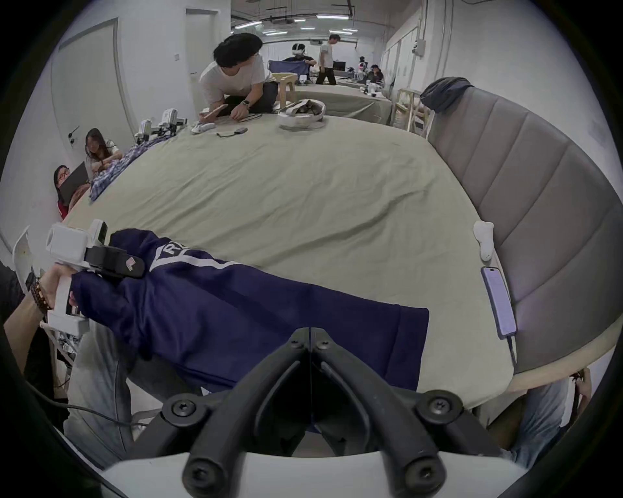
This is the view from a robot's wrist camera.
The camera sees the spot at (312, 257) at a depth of 30.6 centimetres.
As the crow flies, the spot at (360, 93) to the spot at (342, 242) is 220.6 centimetres.
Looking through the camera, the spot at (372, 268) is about 29.7 centimetres away.
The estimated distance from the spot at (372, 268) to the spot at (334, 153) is 40.7 centimetres.
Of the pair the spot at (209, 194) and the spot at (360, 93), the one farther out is the spot at (360, 93).
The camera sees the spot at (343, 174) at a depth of 45.3 centimetres.
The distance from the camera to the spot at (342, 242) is 32.5 centimetres.
